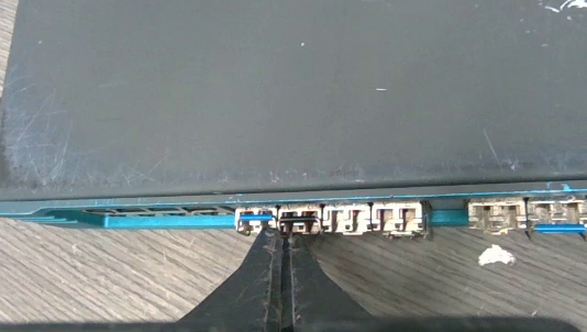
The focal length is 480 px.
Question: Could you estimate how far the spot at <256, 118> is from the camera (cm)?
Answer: around 14.0 cm

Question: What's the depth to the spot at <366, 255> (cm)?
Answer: around 16.1 cm

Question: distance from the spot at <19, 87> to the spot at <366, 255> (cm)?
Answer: around 13.8 cm

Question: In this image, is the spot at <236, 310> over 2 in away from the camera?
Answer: yes

